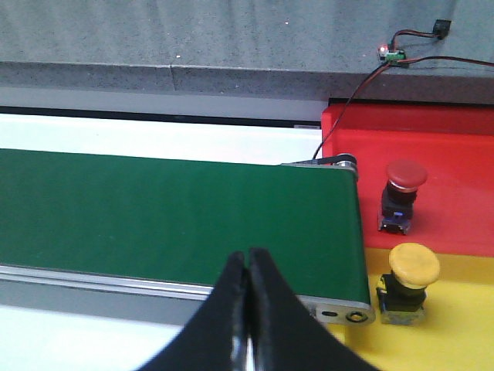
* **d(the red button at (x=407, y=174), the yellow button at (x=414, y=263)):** 0.11 meters.
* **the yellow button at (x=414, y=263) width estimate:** 0.04 meters.
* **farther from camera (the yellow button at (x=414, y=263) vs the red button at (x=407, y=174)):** The red button.
